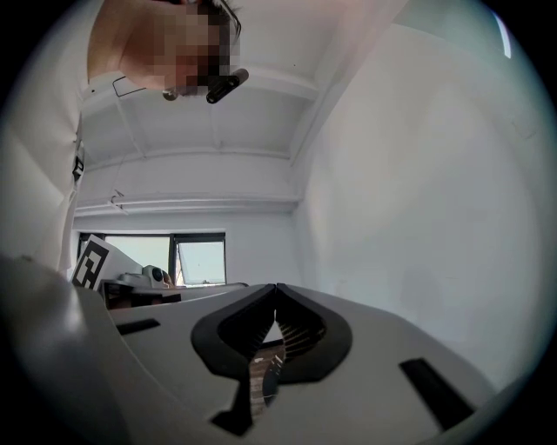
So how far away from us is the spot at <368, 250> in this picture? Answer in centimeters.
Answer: 80.9 cm
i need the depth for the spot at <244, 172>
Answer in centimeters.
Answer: 206.2 cm
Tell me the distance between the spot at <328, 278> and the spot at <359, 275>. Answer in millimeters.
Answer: 421 mm
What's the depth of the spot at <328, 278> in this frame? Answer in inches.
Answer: 49.4 in
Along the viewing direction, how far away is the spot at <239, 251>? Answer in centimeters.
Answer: 178.4 cm
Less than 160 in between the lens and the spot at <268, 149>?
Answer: yes
